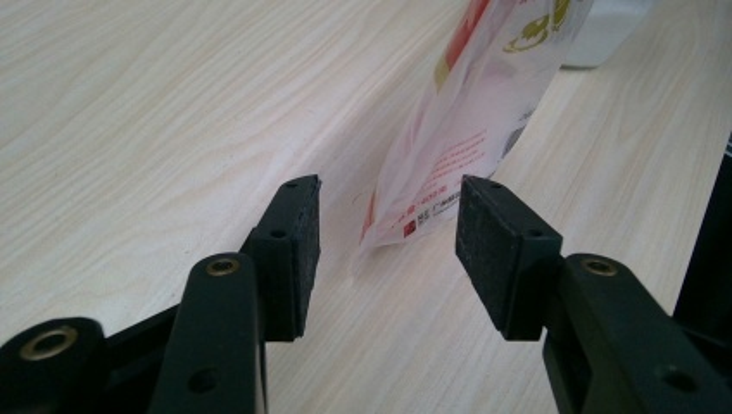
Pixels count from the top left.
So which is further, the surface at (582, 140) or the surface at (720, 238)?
the surface at (720, 238)
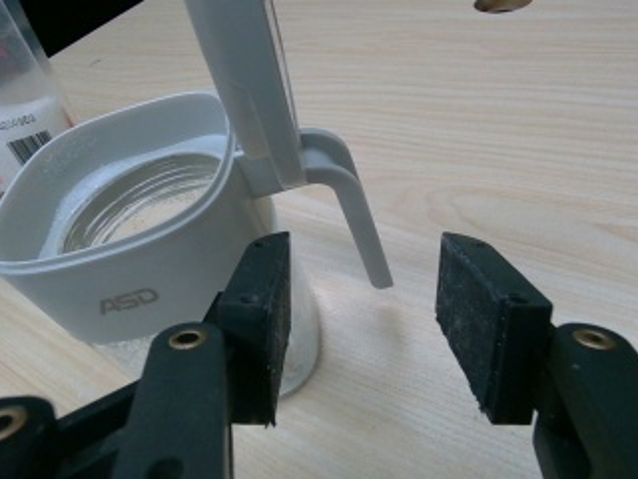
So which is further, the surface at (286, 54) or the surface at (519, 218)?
the surface at (286, 54)
